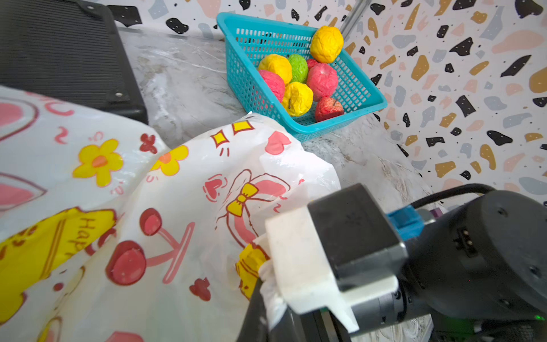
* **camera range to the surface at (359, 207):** 72 mm
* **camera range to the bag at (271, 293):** 75 mm
